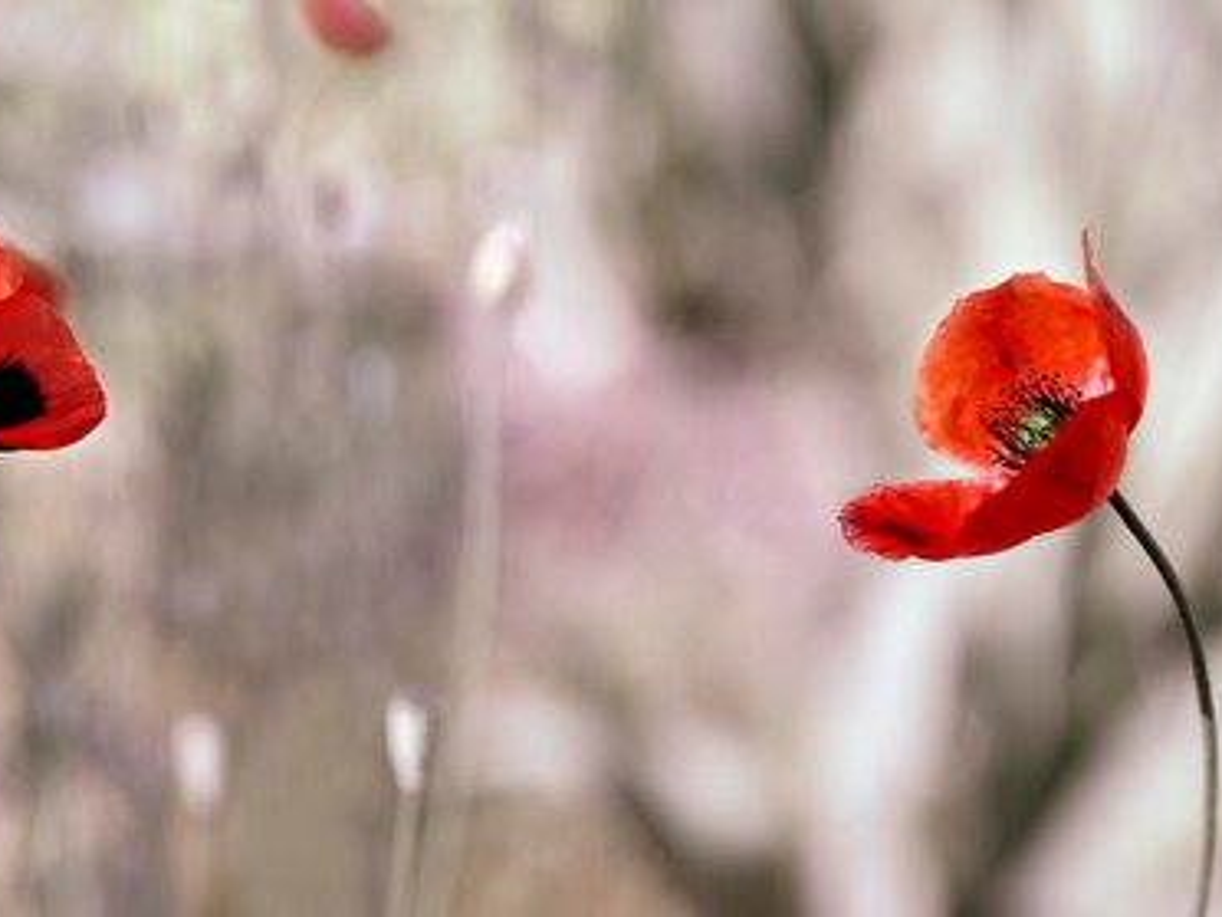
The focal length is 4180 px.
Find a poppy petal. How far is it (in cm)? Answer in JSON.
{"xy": [1006, 359], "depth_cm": 56.2}
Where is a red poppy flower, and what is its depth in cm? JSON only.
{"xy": [1013, 419], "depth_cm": 56.6}
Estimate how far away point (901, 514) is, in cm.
52.6
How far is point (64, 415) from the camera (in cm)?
53.4
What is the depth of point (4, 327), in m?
0.54
